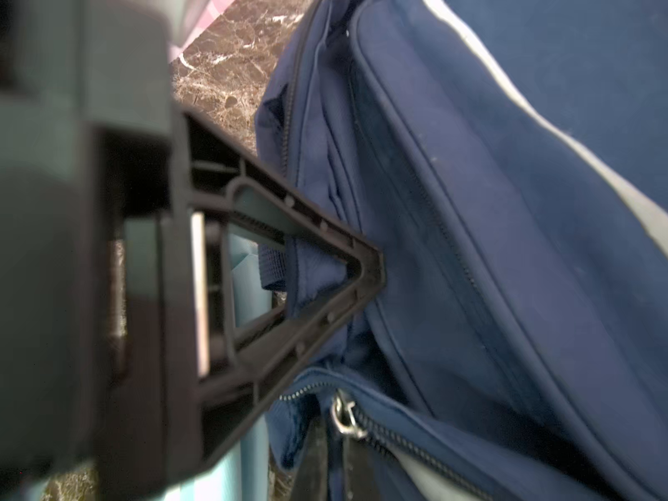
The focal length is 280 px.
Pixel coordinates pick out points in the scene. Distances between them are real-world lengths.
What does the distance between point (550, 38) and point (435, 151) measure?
0.212ft

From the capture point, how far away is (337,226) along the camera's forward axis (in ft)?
0.307

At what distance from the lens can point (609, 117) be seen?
0.095 m

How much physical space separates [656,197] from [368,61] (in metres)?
0.100

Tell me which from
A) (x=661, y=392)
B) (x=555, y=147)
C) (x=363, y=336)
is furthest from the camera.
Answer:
(x=363, y=336)

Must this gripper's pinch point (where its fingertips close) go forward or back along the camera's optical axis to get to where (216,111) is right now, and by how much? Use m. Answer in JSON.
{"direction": "forward", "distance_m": 0.226}

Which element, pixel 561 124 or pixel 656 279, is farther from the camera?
pixel 561 124

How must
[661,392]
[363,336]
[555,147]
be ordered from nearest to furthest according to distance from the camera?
1. [661,392]
2. [555,147]
3. [363,336]

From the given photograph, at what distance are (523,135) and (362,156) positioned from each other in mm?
55

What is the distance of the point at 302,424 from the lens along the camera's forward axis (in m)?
0.106

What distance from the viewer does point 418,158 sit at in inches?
3.64

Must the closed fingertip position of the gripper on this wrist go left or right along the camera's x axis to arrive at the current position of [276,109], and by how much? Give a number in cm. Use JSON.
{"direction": "left", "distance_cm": 2.6}

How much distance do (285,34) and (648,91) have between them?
1.198 feet

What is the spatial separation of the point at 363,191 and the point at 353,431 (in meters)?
0.080

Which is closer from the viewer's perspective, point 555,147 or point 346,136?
point 555,147

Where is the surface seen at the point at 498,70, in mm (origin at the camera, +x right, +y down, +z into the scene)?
(58, -59, 100)

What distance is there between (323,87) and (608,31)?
106mm

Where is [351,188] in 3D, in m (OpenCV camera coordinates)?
(0.007, -0.024, 0.116)

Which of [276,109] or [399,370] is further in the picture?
[276,109]

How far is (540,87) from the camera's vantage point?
0.100 meters

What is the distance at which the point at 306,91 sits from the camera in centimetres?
11.4

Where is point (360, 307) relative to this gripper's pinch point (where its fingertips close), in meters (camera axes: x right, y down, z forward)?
(0.010, -0.032, 0.003)

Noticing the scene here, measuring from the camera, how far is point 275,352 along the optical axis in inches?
2.63

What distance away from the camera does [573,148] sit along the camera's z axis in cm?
8.7

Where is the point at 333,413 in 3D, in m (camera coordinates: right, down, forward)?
(0.000, 0.048, 0.089)

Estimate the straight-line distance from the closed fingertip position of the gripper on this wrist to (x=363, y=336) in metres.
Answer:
0.028

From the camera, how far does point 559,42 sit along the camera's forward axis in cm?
10.4
